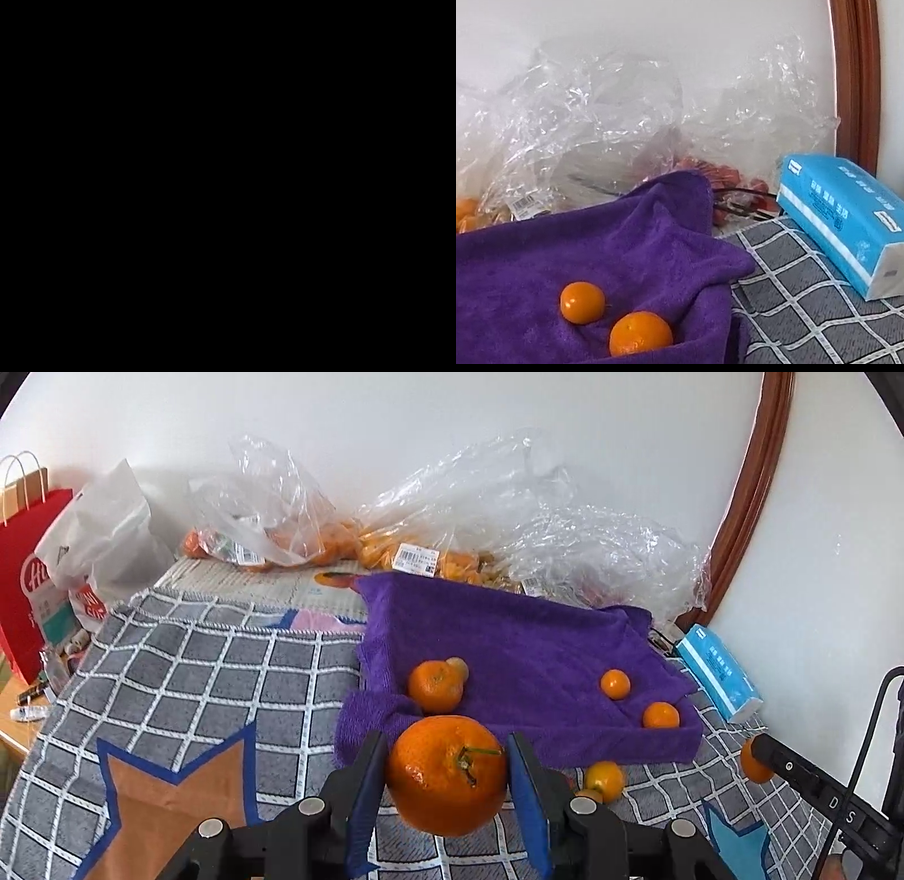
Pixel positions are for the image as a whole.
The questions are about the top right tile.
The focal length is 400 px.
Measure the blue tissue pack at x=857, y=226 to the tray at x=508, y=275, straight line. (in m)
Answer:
Somewhere around 0.308 m.
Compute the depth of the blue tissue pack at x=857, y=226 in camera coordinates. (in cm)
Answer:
Its depth is about 29.7 cm.
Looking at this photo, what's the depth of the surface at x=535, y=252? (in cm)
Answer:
37.2 cm or so.
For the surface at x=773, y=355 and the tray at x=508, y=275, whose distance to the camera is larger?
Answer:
The tray at x=508, y=275.
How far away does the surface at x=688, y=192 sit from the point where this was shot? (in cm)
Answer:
41.5 cm from the camera.
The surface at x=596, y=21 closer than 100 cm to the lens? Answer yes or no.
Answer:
yes
